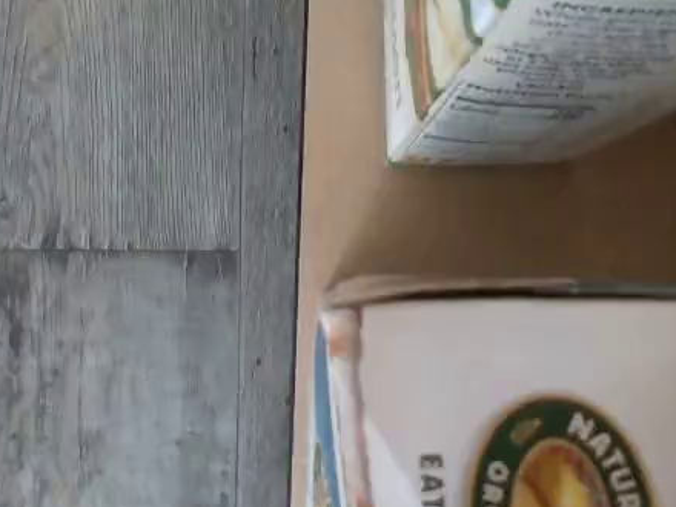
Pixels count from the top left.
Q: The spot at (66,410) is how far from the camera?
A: 388 millimeters
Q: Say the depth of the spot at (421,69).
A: 225 millimeters
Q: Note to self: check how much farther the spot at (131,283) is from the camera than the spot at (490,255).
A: 77 millimeters
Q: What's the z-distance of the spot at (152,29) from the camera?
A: 401 millimeters
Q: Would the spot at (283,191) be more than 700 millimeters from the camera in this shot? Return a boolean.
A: false
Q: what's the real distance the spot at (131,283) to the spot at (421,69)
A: 207 millimeters
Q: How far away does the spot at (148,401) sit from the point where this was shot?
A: 389 millimeters
